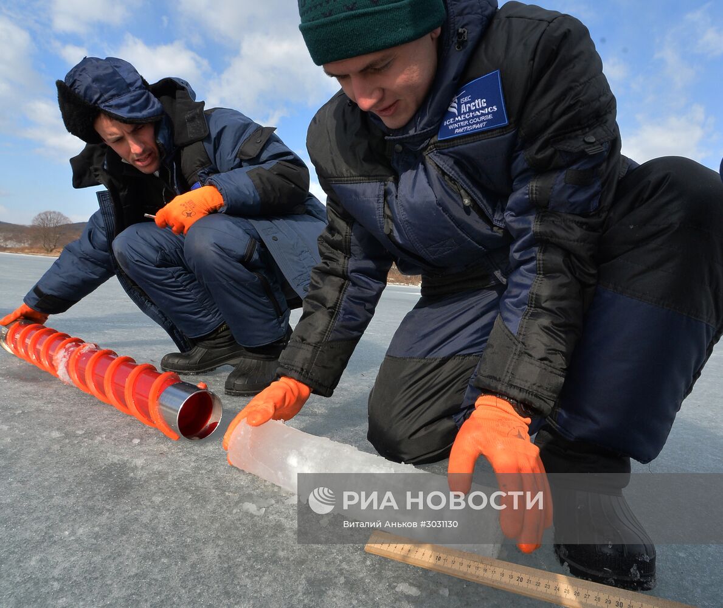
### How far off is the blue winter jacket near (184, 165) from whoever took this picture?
~161.1 cm

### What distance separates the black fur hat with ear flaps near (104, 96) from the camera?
~148.8 cm

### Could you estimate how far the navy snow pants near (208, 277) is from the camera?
~150.8 cm

